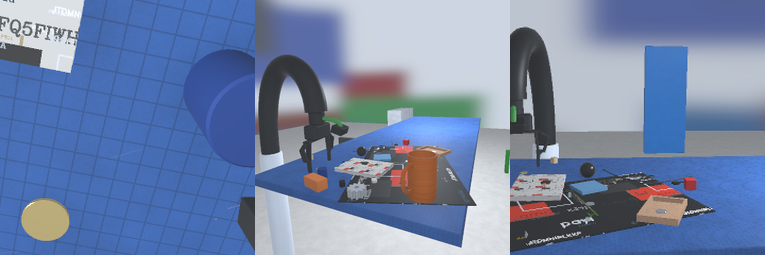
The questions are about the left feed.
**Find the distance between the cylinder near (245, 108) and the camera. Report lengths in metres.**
0.114

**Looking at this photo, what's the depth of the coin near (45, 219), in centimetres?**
16.3

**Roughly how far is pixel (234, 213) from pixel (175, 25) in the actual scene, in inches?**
3.3

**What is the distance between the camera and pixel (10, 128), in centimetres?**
14.8

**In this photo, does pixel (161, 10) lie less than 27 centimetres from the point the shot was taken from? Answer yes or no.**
yes

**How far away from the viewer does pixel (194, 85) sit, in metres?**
0.133

